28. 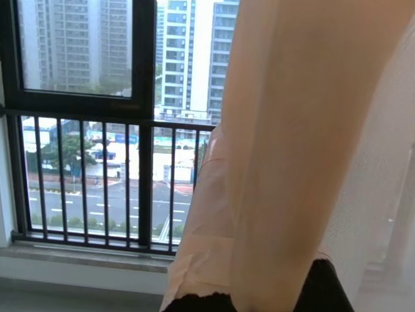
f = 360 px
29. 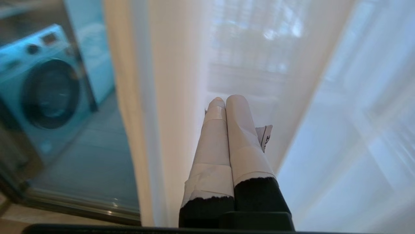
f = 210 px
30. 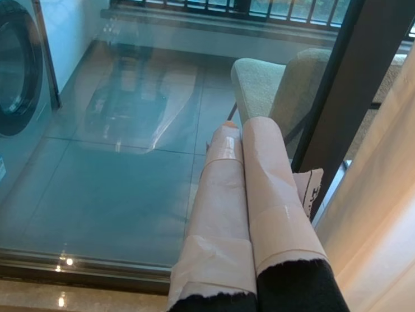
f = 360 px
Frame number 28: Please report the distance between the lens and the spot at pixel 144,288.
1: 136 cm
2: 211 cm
2: 211 cm
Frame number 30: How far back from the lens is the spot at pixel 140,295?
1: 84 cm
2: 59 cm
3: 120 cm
3: 120 cm
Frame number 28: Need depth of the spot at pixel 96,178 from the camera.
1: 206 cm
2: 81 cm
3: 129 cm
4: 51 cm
1: 206 cm
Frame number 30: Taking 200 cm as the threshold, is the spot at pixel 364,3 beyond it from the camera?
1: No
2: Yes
1: No
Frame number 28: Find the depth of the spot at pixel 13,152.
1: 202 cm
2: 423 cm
1: 202 cm
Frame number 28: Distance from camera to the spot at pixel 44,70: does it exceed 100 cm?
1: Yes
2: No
1: Yes
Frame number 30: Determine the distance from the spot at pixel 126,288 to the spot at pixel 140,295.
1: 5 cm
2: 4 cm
1: 5 cm
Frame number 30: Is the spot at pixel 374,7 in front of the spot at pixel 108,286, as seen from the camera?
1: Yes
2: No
1: Yes
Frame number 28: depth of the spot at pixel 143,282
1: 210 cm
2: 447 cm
1: 210 cm
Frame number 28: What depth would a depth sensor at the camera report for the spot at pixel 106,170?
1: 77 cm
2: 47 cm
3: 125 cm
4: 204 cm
4: 204 cm
